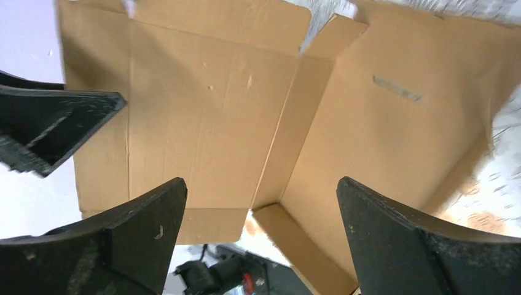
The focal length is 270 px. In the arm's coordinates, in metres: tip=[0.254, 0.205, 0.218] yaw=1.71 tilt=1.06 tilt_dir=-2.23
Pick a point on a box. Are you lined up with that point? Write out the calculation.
Box: at (261, 120)
Where the gripper would land if lowered straight down: (421, 142)
Offset right in the image ≈ -0.158 m
Offset up in the image ≈ 0.019 m
Image right, in the arm's axes = (cos(yaw), sin(yaw)) = (cos(1.71), sin(1.71)) = (-0.139, 0.990)
Image up, in the arm's axes = (-sin(yaw), cos(yaw)) = (-0.990, -0.139)
Move = offset right × image right + offset up × image up = -0.158 × (-0.139, 0.990) + 0.019 × (-0.990, -0.139) = (0.003, -0.159) m
Goal = tip + move = (0.254, 0.205) + (0.003, -0.159) = (0.257, 0.046) m
Distance to move = √(0.003² + (-0.159)²) = 0.159 m
Lined up (within 0.02 m)? 0.159 ≥ 0.02, so no
